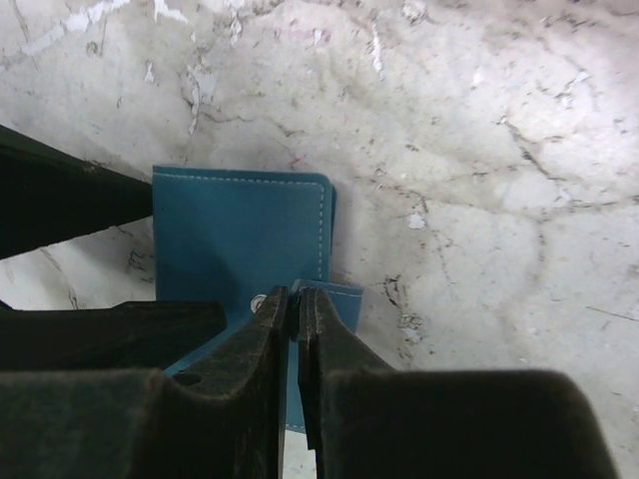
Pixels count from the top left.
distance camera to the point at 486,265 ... 159 mm
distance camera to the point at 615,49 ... 135 mm
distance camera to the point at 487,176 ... 153 mm
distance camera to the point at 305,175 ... 154 mm
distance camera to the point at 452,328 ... 168 mm
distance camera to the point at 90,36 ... 185 mm
